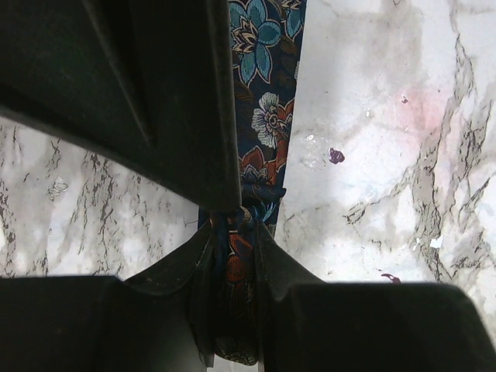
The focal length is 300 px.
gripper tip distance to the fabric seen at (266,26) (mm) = 97
